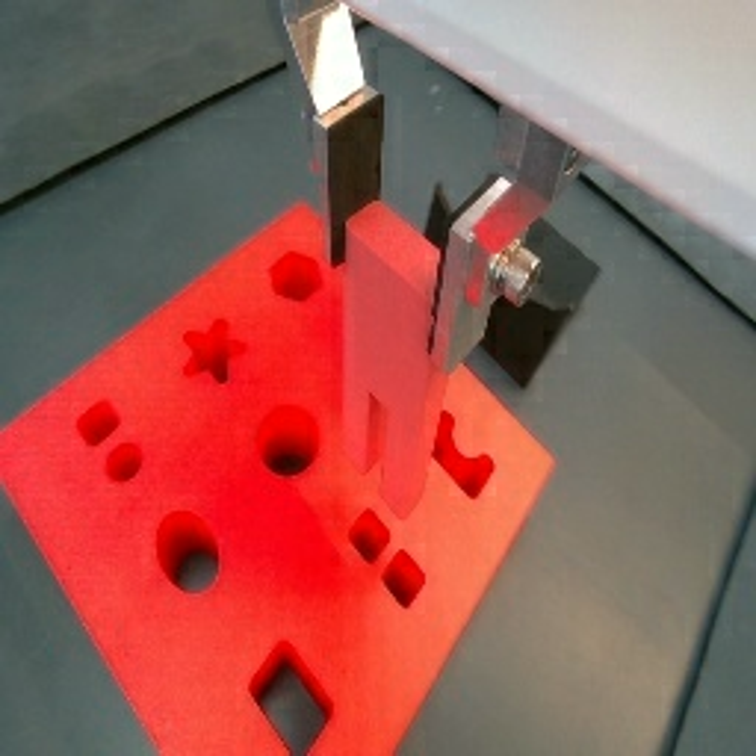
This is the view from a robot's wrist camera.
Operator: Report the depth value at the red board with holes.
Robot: 0.243 m.
